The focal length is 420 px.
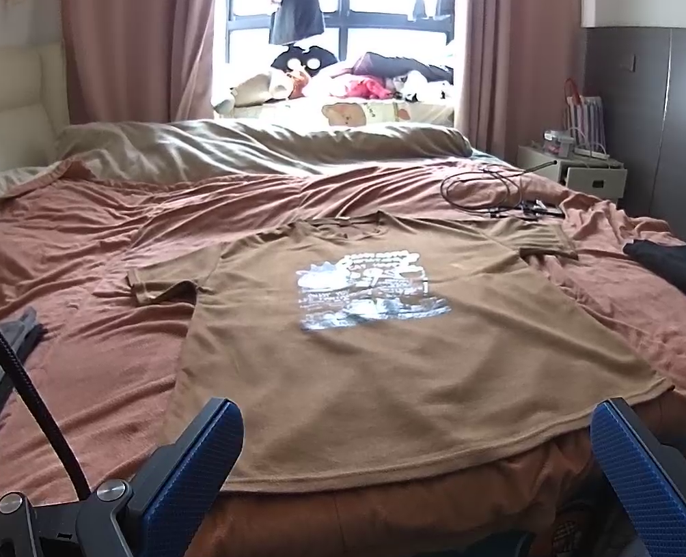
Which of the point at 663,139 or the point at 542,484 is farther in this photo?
the point at 663,139

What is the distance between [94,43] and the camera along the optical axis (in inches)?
56.36

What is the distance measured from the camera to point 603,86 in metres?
1.707

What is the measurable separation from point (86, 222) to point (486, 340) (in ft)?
3.086

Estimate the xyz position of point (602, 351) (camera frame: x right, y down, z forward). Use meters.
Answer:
(0.287, 0.084, 0.403)

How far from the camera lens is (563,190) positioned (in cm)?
99.5

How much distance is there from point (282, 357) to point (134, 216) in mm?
726

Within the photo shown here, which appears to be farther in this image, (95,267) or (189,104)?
(189,104)

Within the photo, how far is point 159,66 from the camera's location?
1.566 meters

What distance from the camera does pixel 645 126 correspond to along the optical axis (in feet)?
4.907

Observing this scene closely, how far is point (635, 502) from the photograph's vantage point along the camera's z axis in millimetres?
71

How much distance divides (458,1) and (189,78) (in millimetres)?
1260

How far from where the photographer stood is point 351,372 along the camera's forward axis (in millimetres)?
430

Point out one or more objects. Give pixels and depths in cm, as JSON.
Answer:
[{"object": "brown t-shirt", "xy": [383, 350], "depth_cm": 46.0}, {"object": "bed", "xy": [69, 241], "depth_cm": 82.1}]

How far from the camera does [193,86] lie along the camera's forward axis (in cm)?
159.1

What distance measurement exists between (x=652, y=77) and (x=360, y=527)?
2.096 meters

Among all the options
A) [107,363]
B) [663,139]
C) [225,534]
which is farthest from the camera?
[663,139]

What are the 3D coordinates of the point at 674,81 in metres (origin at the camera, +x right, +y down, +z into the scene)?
(1.405, -0.886, 1.264)
